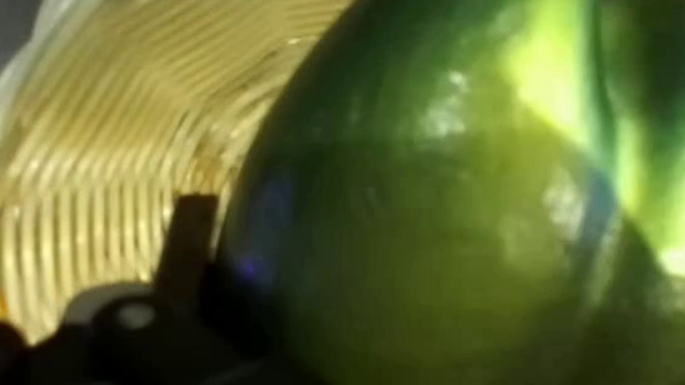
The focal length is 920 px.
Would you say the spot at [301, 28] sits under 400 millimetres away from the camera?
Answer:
Yes
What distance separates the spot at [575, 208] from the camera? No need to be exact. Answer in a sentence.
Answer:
The spot at [575, 208] is at a depth of 117 millimetres.
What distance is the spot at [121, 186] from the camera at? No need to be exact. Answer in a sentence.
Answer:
The range from the camera to the spot at [121, 186] is 209 millimetres.
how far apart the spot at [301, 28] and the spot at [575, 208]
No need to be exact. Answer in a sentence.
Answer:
Measured in 3D, the distance from the spot at [301, 28] to the spot at [575, 208] is 108 millimetres.
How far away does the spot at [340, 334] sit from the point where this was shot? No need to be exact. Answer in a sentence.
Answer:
The range from the camera to the spot at [340, 334] is 117 millimetres.
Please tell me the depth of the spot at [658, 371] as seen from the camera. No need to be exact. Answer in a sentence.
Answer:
The distance from the camera to the spot at [658, 371] comes out to 118 millimetres.
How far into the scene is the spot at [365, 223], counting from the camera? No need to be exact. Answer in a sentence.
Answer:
Seen from the camera, the spot at [365, 223] lies at a depth of 116 millimetres.
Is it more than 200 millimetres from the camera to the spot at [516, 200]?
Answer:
No
